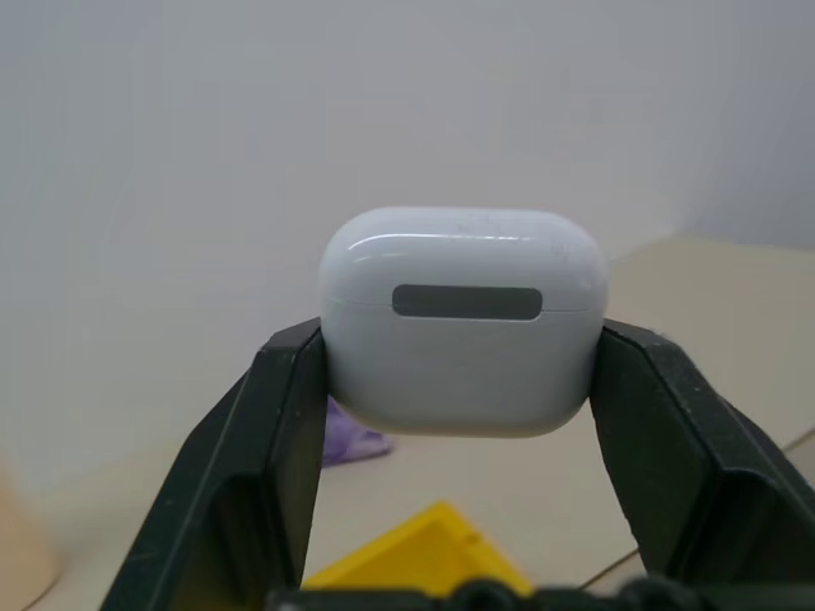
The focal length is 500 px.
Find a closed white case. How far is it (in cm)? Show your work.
Location: (461, 320)
Endpoints: (321, 317), (601, 326)
Span in the image = sqrt((601 - 321)**2 + (326 - 317)**2) = 280 px
Physical span ~ 4.8 cm
Depth = focal length * physical span / span in the image = 500 * 4.8 / 280 = 8.6 cm
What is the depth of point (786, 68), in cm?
83.9
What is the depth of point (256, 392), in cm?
6.9
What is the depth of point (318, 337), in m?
0.088
